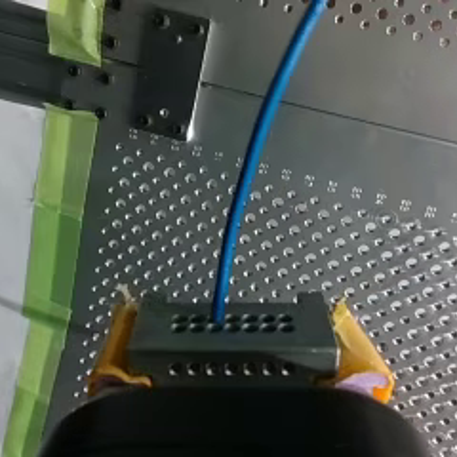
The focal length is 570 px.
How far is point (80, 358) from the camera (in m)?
0.578
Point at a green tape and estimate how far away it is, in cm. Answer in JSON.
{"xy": [71, 126], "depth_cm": 51.5}
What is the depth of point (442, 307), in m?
0.478
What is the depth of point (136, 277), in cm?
53.9
